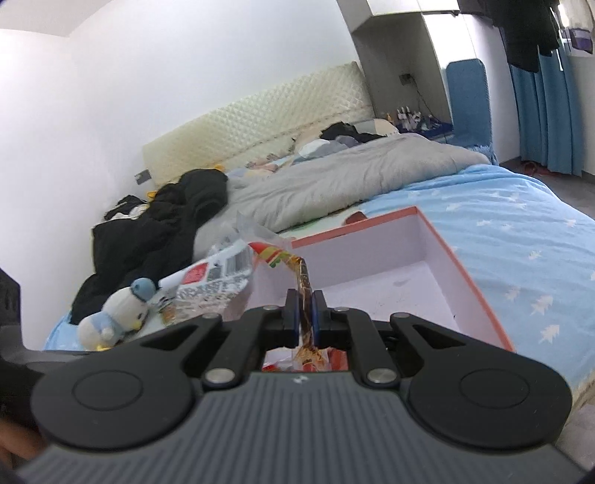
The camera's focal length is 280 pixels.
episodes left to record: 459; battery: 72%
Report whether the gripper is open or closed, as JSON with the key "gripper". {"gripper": "closed"}
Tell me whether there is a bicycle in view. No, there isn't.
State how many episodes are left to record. 459 episodes
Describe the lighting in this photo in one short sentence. The room is evenly lit with soft, fairly bright light.
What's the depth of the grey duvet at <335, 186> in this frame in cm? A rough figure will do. Maybe 82 centimeters.
